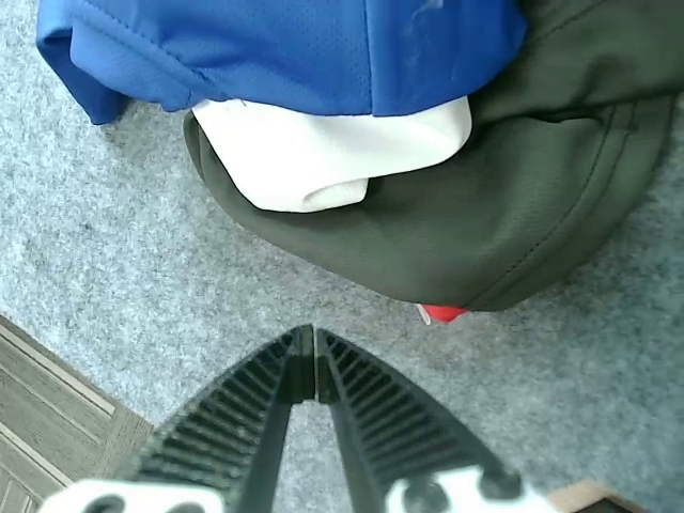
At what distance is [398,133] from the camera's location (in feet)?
0.512

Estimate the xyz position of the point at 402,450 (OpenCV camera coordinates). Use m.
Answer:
(0.011, 0.035, 0.088)

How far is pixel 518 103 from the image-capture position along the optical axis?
0.165m

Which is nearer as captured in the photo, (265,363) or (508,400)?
(265,363)

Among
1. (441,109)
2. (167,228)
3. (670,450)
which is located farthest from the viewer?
(167,228)

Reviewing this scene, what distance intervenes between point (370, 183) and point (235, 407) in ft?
0.348

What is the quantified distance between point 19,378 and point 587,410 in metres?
1.466

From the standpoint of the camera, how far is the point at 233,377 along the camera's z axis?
0.112m

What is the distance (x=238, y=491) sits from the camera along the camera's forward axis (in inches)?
3.11

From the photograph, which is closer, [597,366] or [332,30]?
[332,30]

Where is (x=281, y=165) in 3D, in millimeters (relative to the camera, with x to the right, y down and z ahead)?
(-20, -31, 164)

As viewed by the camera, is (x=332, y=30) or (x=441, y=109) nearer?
(x=332, y=30)

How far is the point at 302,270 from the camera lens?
227 millimetres

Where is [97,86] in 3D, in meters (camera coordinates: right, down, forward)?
(-0.118, -0.083, 0.235)

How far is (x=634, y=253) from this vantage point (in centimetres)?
18.0

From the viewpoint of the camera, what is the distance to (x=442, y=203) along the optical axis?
0.556 feet

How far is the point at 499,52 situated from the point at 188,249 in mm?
174

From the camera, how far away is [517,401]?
0.638ft

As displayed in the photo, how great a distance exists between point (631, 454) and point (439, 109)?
14.5 cm

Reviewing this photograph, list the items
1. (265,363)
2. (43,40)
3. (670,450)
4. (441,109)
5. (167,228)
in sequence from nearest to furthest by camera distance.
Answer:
(265,363)
(441,109)
(670,450)
(43,40)
(167,228)

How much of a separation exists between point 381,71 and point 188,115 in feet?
0.279

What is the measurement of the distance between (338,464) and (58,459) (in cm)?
130.2

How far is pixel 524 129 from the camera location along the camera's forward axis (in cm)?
16.4
